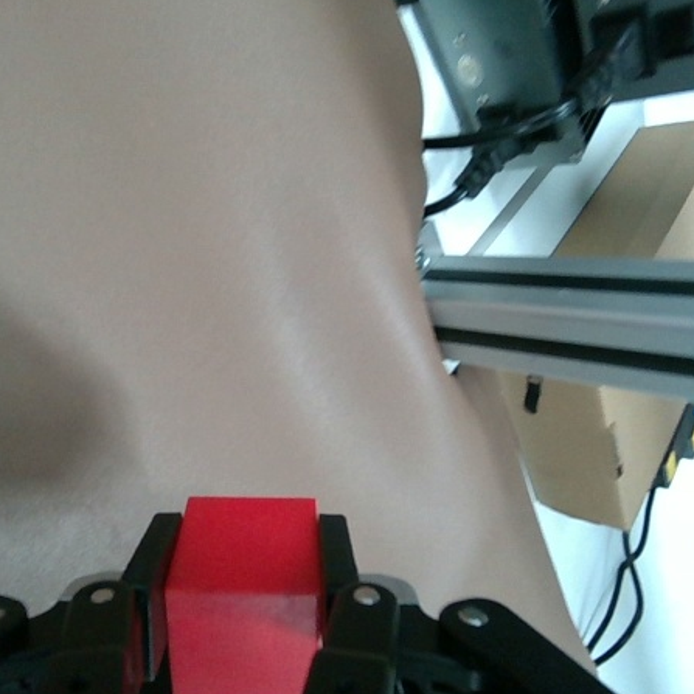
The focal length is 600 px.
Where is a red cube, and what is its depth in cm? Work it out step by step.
Pixel: (244, 579)
Edges: (166, 600), (320, 600)
Size in the image = 320 - 166 = 154 px
Real size: about 3.3 cm
Distance = focal length * real size / size in the image = 600 * 3.3 / 154 = 12.9 cm
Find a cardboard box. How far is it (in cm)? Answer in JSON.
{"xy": [592, 441], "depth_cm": 38.8}
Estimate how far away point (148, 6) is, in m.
0.191
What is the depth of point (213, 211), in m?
0.218
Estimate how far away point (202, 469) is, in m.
0.230
